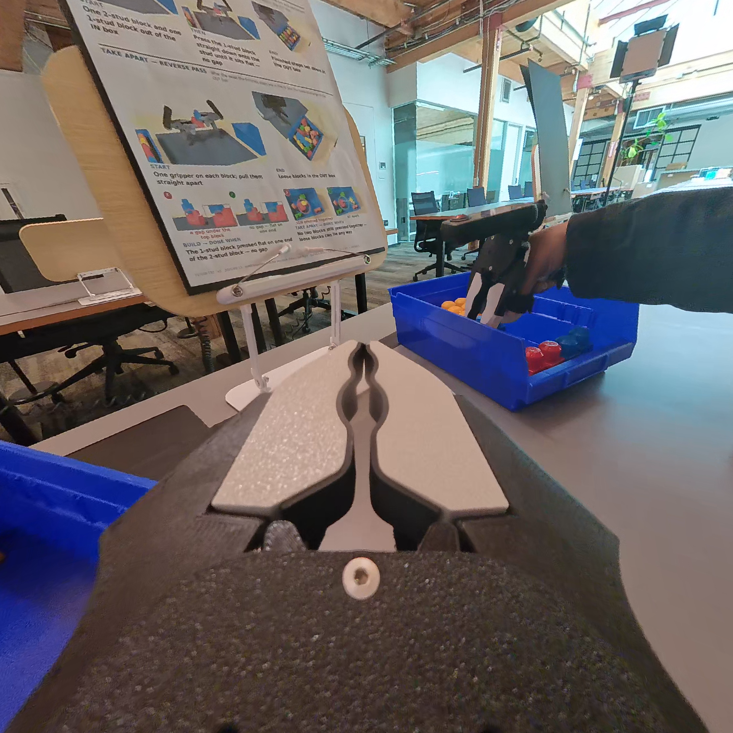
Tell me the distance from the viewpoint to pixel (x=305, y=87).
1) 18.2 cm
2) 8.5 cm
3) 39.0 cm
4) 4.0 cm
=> 3) 39.0 cm
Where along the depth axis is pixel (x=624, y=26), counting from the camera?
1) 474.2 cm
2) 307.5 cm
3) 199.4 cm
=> 1) 474.2 cm
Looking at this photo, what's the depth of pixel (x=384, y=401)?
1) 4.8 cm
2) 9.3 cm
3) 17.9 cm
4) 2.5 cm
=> 2) 9.3 cm
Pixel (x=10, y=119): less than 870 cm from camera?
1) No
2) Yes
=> 2) Yes
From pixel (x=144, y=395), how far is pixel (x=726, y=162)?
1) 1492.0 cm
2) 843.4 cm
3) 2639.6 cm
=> 2) 843.4 cm
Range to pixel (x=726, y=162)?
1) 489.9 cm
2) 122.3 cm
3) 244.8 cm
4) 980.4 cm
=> 1) 489.9 cm
